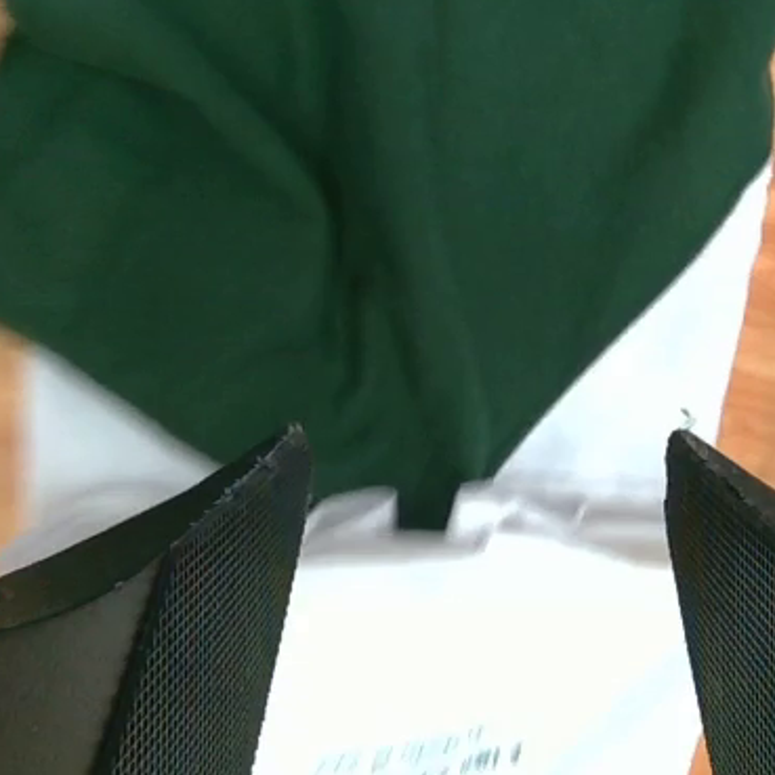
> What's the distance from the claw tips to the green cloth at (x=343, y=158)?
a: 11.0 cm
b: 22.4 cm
a
